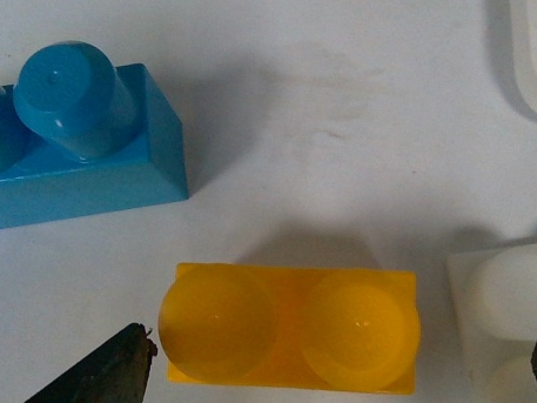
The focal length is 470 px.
Could you tell me the side and height adjustment to line the gripper up with the yellow block at (x=239, y=324) (mm)? No need to be exact.
left by 22 millimeters and up by 2 millimeters
What distance is the yellow block at (x=239, y=324) from the camera at (mm)? No need to be exact.
104 millimeters
